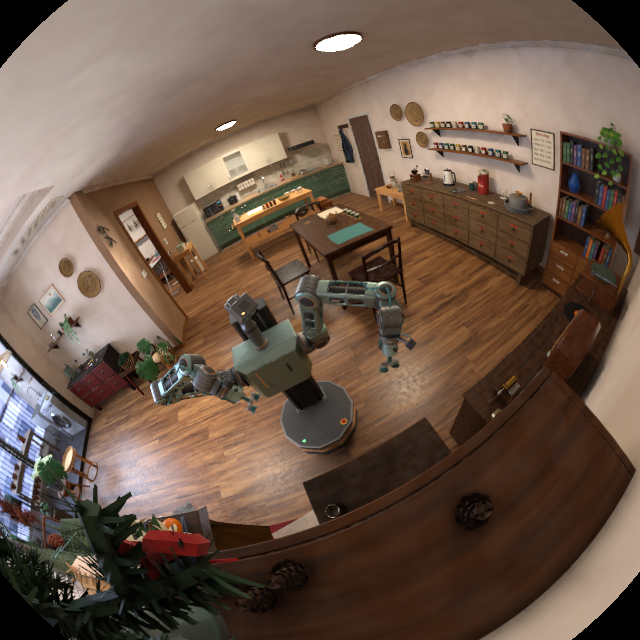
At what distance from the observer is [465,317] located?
2.145 metres

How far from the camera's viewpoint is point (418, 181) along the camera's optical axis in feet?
10.011

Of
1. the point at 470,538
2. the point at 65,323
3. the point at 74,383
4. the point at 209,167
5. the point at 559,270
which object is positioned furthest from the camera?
the point at 209,167

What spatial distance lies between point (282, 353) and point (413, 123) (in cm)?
390.4

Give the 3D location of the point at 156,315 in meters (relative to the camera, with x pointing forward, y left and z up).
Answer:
(2.843, 2.235, 0.062)

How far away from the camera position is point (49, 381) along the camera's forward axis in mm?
2115

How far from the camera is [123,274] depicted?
2354 mm

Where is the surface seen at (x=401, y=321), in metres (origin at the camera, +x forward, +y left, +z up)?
(0.713, -0.246, -0.005)

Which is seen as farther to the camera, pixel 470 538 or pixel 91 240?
pixel 91 240

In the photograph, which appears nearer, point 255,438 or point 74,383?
point 255,438

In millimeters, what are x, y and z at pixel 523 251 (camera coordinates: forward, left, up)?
(1870, -2122, 714)

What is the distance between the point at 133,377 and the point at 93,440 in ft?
4.488

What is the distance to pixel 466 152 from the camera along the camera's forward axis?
85.21 inches

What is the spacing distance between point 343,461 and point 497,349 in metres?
1.620

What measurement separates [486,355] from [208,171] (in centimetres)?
633.7

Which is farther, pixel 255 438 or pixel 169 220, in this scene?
pixel 169 220

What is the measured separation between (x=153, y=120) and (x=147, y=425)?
3.426 m

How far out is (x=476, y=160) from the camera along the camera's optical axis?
7.305 ft

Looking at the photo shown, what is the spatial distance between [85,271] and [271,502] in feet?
10.857

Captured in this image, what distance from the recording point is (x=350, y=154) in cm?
477.2

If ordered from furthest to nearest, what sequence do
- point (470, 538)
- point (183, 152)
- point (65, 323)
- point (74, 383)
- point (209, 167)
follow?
point (209, 167) → point (183, 152) → point (74, 383) → point (65, 323) → point (470, 538)

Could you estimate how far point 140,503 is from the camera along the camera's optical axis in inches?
62.30

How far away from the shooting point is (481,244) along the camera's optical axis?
2437mm
